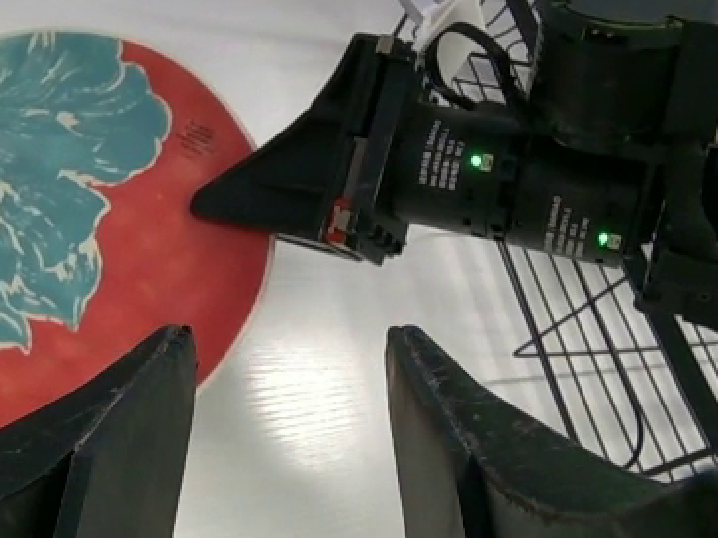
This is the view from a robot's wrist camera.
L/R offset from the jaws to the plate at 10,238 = 15.1 cm to the left
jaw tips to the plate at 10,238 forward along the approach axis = 17.4 cm
